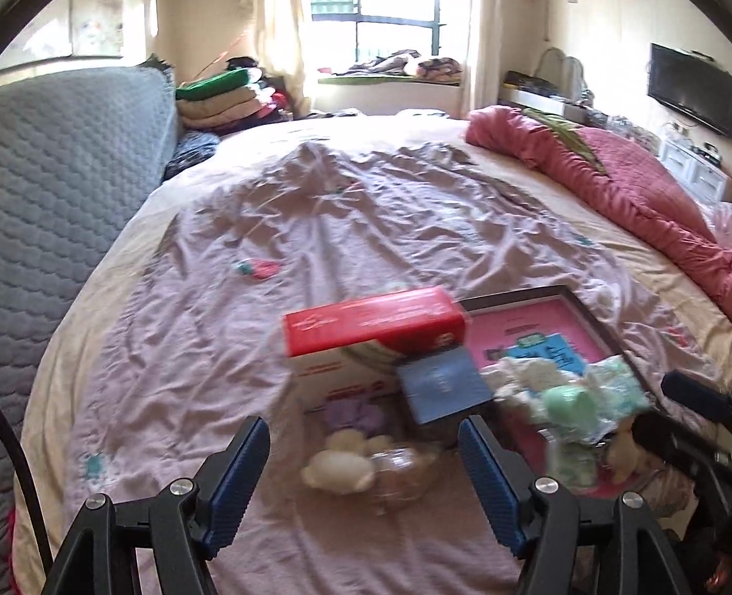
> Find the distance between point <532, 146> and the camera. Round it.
Roughly 37 in.
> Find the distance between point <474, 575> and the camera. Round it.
Roughly 7 in.
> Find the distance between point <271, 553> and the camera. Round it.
Roughly 8 in.
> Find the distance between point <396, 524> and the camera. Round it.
Roughly 9 in.
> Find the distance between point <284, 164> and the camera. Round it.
Roughly 28 in.
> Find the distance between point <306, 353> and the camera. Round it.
Roughly 11 in.
